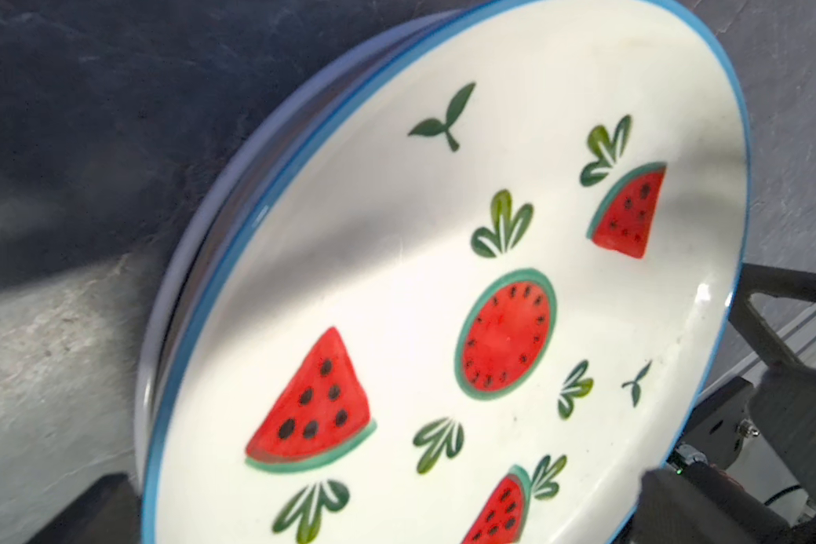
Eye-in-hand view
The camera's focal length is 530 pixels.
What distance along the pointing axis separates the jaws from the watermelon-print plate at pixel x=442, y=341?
6.0 centimetres
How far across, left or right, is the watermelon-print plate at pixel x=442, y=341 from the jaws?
right: 2.1 centimetres
